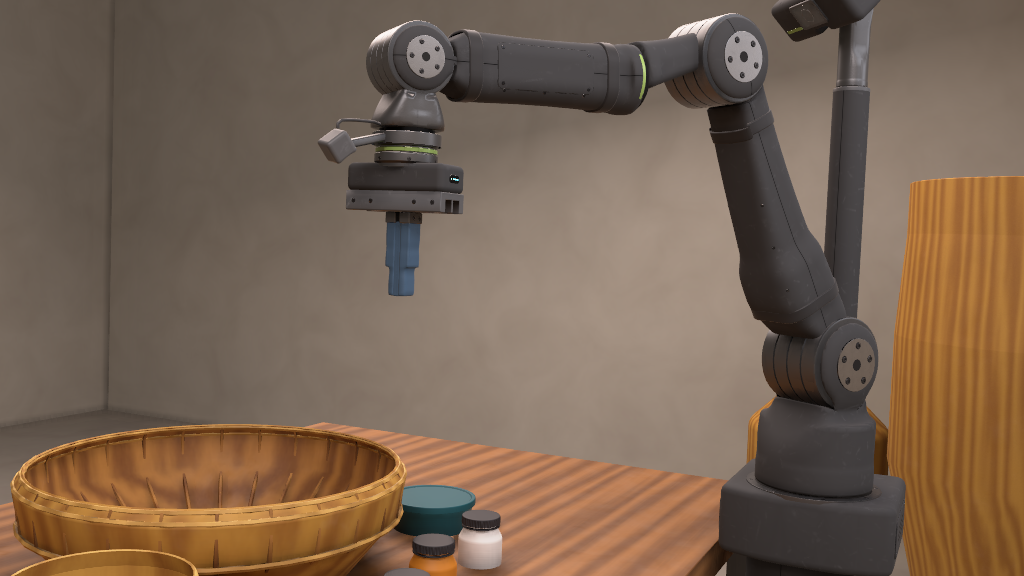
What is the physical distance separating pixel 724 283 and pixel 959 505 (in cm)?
206.6

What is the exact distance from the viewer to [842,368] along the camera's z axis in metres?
1.228

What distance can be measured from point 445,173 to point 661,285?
3594mm

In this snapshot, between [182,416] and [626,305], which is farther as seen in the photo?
[182,416]

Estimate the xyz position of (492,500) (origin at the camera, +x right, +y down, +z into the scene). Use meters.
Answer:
(-0.031, 0.335, 1.531)

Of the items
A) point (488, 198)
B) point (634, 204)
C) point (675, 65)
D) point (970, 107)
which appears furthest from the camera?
point (488, 198)

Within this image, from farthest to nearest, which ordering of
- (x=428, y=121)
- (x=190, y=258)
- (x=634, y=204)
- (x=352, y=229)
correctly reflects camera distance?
(x=190, y=258) > (x=352, y=229) > (x=634, y=204) > (x=428, y=121)

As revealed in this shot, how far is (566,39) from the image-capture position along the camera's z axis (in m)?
4.615

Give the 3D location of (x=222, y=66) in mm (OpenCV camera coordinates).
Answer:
(-1649, -1261, 5524)

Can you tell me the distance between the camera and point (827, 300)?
122.7 centimetres

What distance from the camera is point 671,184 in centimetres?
441.6

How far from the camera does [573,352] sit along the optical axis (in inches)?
183.05

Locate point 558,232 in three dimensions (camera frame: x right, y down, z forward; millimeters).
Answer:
(224, -267, 4664)

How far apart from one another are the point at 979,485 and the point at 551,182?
8.959ft

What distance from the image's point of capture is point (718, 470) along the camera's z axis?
14.318 feet

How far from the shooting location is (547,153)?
15.340ft

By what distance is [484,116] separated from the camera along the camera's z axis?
481.5 centimetres

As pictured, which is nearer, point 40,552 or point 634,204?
point 40,552

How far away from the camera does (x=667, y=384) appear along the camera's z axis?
4.454 m

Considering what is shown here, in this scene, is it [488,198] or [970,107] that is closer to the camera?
[970,107]

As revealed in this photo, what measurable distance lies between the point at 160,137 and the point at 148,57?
486 mm

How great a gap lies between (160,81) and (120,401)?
195.6 cm

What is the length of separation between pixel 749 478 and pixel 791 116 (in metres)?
3.156
